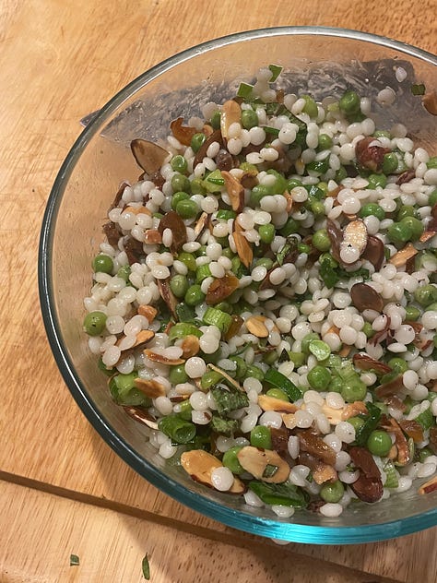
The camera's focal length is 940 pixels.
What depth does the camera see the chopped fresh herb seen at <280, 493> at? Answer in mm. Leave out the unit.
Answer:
300
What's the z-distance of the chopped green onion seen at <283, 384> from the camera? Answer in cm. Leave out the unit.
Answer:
32.4
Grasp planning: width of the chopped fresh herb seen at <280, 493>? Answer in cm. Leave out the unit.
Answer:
0.7
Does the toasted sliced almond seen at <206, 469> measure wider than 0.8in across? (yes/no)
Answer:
no
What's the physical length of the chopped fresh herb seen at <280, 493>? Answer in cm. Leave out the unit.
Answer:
1.9
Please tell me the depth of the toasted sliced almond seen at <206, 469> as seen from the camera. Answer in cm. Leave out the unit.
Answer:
30.4
